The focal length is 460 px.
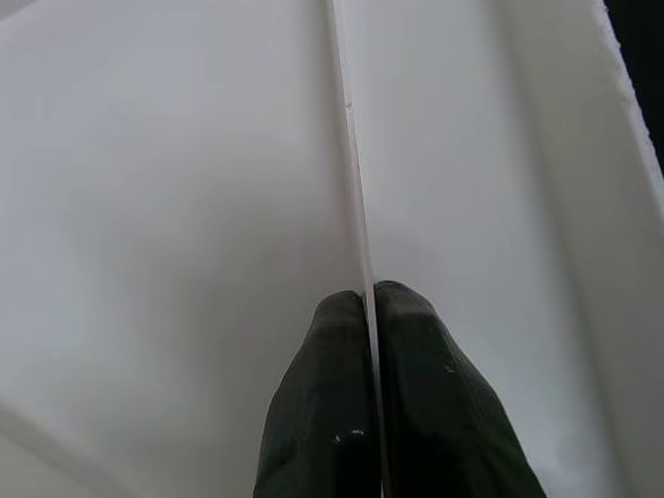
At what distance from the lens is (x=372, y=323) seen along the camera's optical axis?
3.22 inches

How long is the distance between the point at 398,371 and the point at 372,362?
0.011m

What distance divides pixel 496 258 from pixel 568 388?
3.4cm

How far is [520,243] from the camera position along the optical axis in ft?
0.375

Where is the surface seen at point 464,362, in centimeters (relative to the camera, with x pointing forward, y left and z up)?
(7.1, -2.0, -1.8)

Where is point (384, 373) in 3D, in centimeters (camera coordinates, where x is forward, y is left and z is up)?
(6.8, -0.8, -1.9)

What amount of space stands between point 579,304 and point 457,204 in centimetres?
3.7

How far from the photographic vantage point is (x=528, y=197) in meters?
0.112

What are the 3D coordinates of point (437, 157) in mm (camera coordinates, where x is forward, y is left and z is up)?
(123, -28, 25)

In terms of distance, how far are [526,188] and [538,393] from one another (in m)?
0.048

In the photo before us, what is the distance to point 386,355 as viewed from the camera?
0.236ft

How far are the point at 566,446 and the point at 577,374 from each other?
1.6cm

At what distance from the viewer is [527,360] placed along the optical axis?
10.2cm

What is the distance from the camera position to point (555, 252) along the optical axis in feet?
0.363

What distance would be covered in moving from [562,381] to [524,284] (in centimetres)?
2.5

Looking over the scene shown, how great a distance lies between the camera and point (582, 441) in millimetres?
93

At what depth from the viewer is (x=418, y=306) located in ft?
0.262

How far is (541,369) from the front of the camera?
10.1 centimetres
